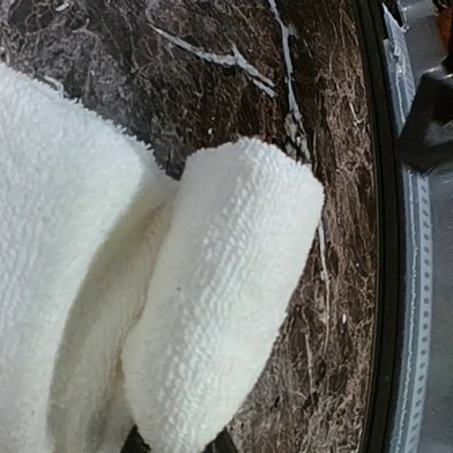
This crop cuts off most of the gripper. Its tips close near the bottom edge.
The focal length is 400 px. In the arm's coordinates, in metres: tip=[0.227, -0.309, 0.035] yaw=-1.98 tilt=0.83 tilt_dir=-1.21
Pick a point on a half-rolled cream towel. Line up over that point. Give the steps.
Half-rolled cream towel: pixel (246, 205)
Spot straight below the gripper: (127, 414)
Error right in the image: about 0.003 m
Error up in the image: about 0.057 m
Image right, in the arm's axes = (cos(yaw), sin(yaw)) = (cos(-1.98), sin(-1.98)) = (-0.398, -0.917)
Image up, in the arm's axes = (-sin(yaw), cos(yaw)) = (0.917, -0.398)
Move = error right * image right + error up * image up = 0.003 * (-0.398, -0.917) + 0.057 * (0.917, -0.398) = (0.051, -0.025) m
New position = tip + move = (0.227, -0.309) + (0.051, -0.025) = (0.278, -0.334) m
Distance to move = sqrt(0.051^2 + (-0.025)^2) = 0.057 m
Lined up before the move (within 0.02 m)? 0.057 >= 0.02, so no
